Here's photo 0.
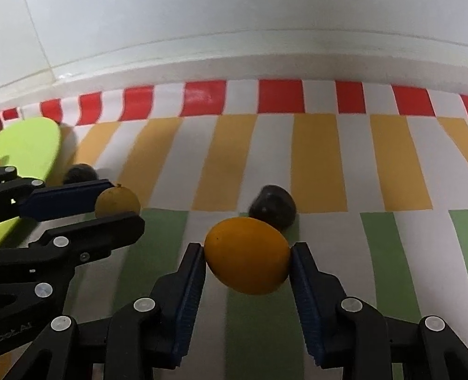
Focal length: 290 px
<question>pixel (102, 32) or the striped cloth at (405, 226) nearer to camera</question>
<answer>the striped cloth at (405, 226)</answer>
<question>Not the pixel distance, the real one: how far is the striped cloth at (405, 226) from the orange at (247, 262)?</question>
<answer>114 mm</answer>
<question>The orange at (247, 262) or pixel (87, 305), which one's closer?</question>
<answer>the orange at (247, 262)</answer>
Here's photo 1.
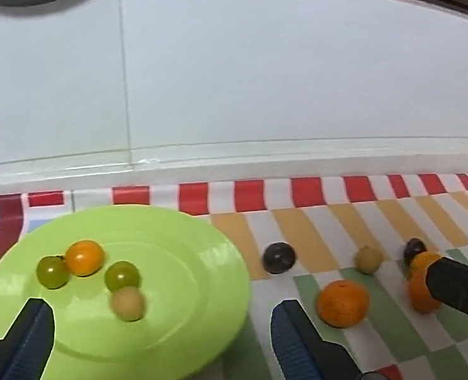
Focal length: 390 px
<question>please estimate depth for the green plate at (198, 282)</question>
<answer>316 mm</answer>
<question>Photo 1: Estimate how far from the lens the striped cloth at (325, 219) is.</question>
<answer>426 mm</answer>
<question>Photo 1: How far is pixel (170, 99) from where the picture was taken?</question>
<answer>395 mm</answer>
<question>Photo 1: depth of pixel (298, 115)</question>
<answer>446 mm</answer>
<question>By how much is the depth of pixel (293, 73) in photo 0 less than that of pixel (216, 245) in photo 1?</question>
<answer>94 mm</answer>
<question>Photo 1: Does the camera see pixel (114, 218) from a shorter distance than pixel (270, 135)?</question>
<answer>yes</answer>
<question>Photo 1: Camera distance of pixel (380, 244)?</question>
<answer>394 mm</answer>
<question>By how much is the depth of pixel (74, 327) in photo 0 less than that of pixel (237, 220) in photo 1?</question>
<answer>345 mm</answer>
